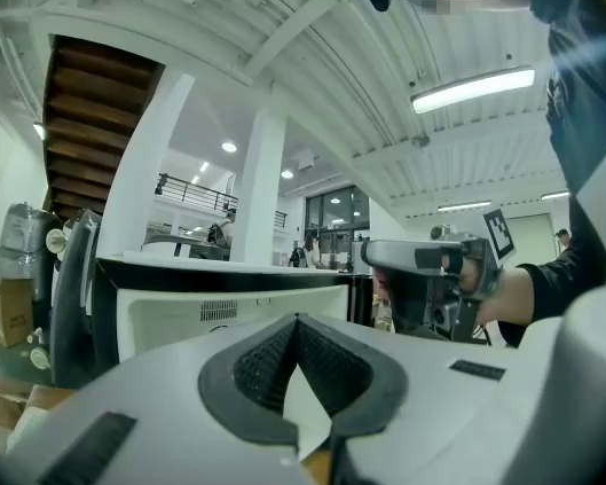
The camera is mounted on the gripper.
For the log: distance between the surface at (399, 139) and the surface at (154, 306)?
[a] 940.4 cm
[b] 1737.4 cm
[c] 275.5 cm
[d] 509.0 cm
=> c
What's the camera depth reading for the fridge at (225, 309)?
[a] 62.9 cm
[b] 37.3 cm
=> b
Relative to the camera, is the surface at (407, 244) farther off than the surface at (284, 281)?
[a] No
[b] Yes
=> a
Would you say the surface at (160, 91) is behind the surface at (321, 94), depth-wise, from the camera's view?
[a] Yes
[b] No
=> b
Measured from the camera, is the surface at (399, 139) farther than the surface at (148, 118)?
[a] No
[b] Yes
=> b
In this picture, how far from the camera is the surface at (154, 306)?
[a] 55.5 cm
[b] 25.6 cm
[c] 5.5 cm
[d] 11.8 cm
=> b
